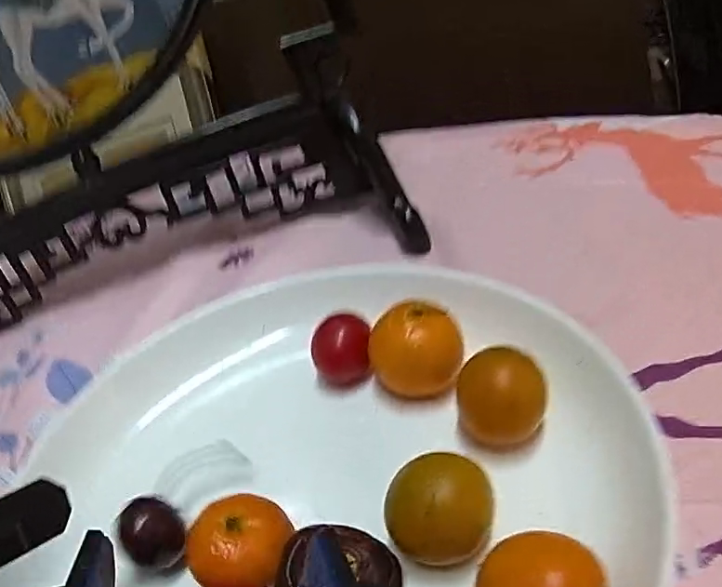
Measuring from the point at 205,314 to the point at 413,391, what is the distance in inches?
4.56

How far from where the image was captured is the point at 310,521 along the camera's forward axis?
0.21 m

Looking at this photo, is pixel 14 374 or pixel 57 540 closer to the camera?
pixel 57 540

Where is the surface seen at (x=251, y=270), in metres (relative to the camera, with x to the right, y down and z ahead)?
(-0.072, -0.016, 0.378)

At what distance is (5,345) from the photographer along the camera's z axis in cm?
37.8

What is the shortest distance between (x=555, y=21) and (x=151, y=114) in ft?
2.64

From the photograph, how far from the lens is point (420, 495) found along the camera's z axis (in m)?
0.17

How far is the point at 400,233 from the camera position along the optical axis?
0.35 metres

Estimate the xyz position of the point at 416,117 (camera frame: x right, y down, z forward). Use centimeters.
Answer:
(11.6, -32.9, 104.3)

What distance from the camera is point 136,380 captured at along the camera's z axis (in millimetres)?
262

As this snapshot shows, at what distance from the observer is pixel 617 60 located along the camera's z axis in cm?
88.5

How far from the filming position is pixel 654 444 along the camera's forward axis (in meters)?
0.17

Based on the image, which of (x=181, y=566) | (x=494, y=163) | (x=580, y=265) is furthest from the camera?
(x=494, y=163)

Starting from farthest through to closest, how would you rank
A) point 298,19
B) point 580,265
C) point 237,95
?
point 237,95, point 298,19, point 580,265

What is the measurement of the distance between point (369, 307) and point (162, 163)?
189 millimetres

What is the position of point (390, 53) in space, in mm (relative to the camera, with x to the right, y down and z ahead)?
(75, -439, 990)

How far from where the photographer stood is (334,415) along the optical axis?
248 millimetres

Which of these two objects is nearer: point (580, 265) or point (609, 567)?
point (609, 567)

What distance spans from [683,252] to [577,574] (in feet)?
0.76

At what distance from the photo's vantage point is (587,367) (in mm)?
208

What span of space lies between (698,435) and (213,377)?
0.23 meters

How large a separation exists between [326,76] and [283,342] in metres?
0.19

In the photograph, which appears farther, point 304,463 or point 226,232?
point 226,232
